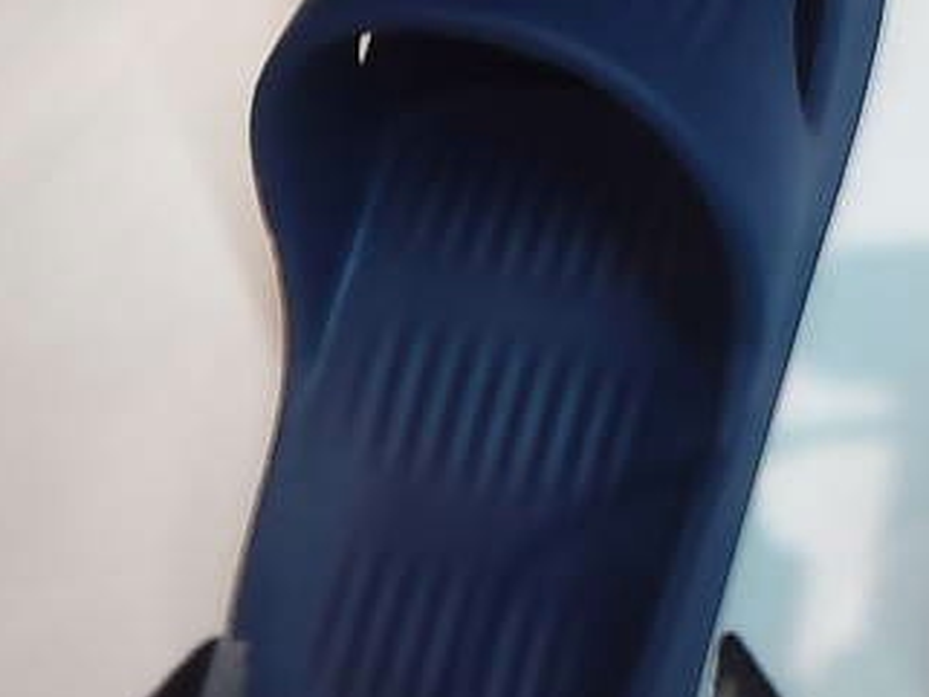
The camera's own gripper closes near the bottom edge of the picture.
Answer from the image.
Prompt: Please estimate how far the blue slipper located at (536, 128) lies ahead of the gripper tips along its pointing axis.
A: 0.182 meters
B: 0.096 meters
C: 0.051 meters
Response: A

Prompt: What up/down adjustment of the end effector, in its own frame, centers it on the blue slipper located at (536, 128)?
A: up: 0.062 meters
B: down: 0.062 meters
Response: B

